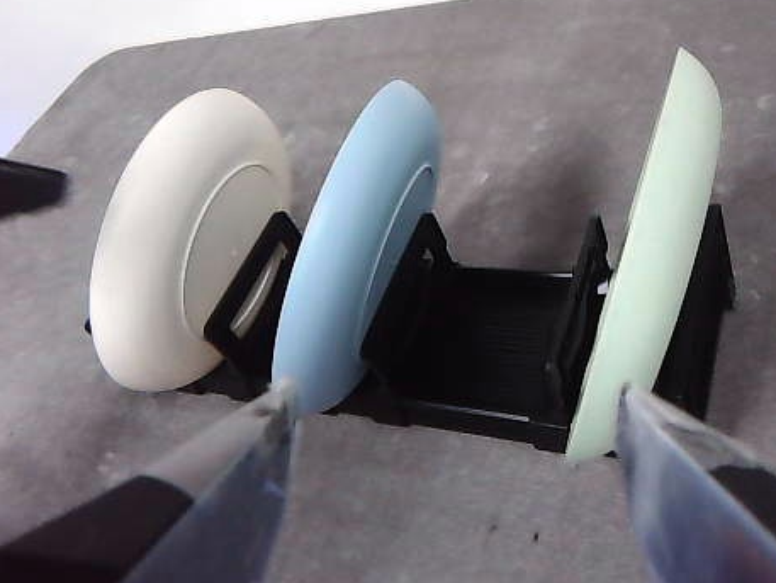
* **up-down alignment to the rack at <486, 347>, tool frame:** 156 mm down.
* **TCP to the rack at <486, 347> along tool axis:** 316 mm.
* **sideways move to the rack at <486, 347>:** 19 mm right.
